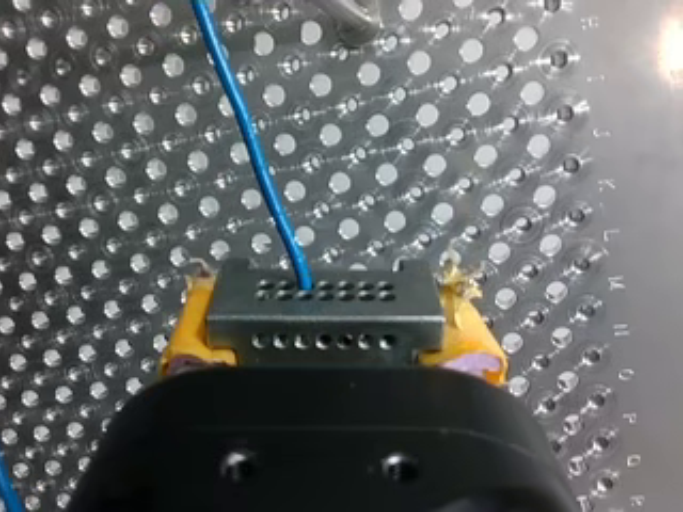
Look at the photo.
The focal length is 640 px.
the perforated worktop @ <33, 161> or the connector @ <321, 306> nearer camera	The connector
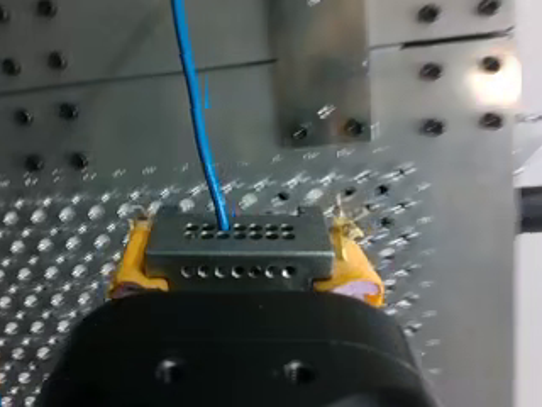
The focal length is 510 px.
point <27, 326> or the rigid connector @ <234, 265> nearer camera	The rigid connector @ <234, 265>
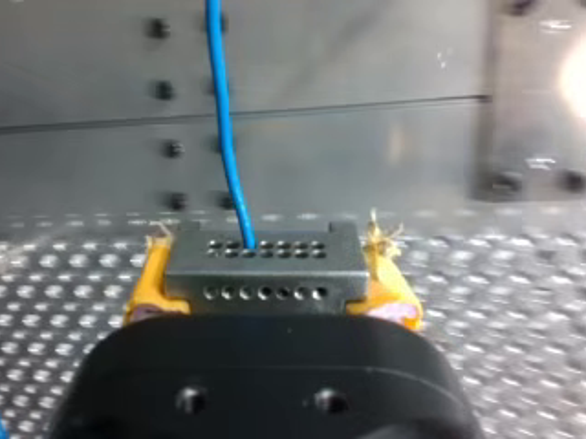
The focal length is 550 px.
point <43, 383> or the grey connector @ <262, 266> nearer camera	The grey connector @ <262, 266>
